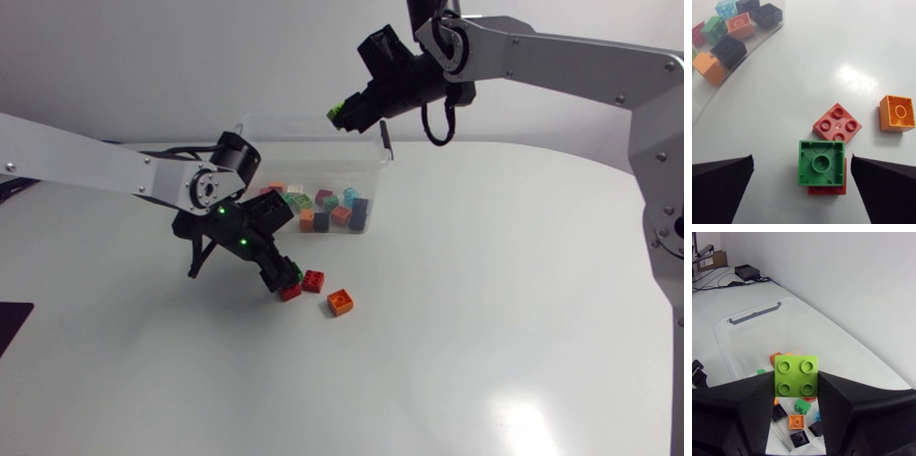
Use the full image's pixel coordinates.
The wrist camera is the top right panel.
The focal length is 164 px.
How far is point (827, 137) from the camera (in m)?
0.135
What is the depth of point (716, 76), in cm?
15.7
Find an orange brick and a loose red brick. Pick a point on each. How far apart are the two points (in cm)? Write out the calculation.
Orange brick: pixel (897, 114), depth ≈ 13.9 cm
Loose red brick: pixel (836, 123), depth ≈ 13.9 cm
Gap across the image ≈ 6.3 cm
Depth gap = 13.9 - 13.9 = 0.0 cm
Total distance = √(gap across the image² + depth gap²) = √(6.3² + 0.0²) = 6.3 cm
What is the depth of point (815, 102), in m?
0.166
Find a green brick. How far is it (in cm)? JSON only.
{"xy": [821, 160], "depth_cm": 11.3}
